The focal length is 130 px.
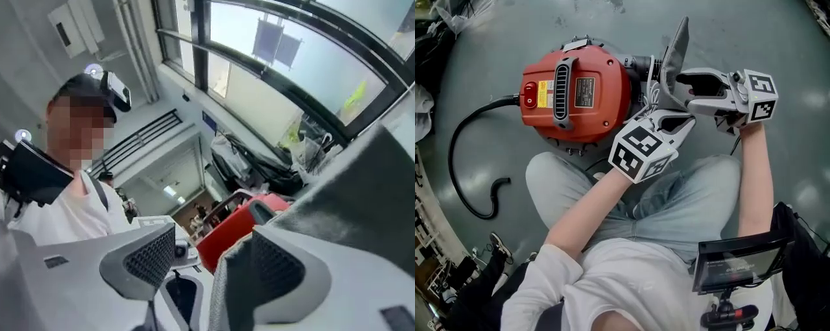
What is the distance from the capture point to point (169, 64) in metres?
2.896

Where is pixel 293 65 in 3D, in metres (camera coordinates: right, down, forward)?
(0.874, -1.016, 1.007)

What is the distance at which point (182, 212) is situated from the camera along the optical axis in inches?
192.94

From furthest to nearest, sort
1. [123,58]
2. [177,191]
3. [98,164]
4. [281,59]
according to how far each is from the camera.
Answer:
1. [177,191]
2. [98,164]
3. [123,58]
4. [281,59]

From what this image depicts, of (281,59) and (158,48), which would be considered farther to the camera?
(158,48)

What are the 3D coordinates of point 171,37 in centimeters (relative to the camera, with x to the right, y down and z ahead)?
(-84.2, -283.9, 219.9)

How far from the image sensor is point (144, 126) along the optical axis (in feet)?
11.929

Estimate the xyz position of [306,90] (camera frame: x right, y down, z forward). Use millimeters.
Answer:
(1036, -779, 1073)

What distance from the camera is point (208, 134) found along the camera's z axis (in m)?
2.993

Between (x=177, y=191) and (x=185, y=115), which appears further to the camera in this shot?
(x=177, y=191)

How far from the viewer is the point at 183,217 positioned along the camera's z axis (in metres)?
4.851

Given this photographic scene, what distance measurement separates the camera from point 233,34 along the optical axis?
1.237 metres

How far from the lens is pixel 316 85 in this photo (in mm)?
954

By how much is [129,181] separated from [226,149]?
2477mm

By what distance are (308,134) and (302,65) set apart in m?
0.886

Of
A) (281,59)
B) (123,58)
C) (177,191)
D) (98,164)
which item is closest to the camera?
(281,59)

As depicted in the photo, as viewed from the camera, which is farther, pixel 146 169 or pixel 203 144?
pixel 203 144

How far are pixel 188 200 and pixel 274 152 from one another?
151.77 inches

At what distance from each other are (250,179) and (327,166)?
1107mm

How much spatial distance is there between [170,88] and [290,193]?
11.440 ft

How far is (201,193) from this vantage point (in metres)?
5.102

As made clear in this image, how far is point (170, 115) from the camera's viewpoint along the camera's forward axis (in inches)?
148.30

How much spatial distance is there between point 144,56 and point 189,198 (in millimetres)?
4829
